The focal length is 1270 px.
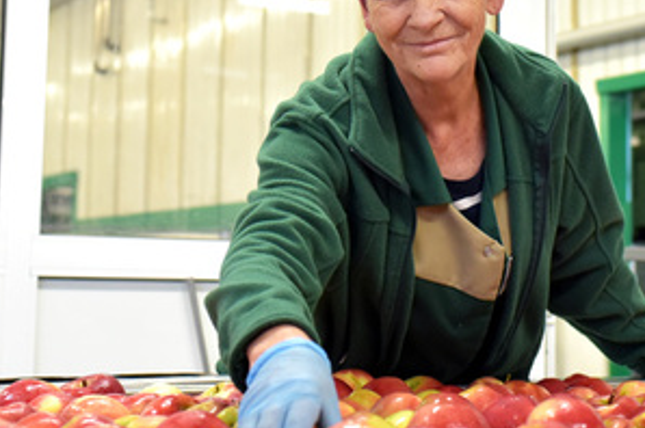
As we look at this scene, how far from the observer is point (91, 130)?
366 centimetres

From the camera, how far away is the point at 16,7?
346cm

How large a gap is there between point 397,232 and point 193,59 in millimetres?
2128

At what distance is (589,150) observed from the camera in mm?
2072

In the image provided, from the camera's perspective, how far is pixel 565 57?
24.4 ft

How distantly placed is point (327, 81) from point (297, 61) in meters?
2.11

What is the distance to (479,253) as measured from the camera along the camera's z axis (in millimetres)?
1933

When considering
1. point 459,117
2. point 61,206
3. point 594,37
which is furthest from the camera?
point 594,37

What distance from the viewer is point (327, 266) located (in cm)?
172

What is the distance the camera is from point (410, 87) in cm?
195

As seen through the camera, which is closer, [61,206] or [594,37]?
[61,206]

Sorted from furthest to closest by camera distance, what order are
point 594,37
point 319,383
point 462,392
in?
1. point 594,37
2. point 462,392
3. point 319,383

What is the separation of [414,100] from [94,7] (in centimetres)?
195

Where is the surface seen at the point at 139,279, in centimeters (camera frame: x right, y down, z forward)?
(-51, 18, 361)

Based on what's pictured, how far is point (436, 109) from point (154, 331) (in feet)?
6.02

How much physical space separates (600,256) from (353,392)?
66cm

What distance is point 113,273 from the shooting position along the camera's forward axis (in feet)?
11.7

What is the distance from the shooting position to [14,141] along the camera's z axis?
3439mm

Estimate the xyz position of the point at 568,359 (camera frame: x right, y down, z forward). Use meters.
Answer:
(0.93, 0.55, 4.82)

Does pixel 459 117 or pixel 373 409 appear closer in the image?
pixel 373 409

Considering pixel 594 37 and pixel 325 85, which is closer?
pixel 325 85

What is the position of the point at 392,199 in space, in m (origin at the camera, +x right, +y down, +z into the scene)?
(0.11, -0.02, 1.90)

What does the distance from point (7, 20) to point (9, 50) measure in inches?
3.3
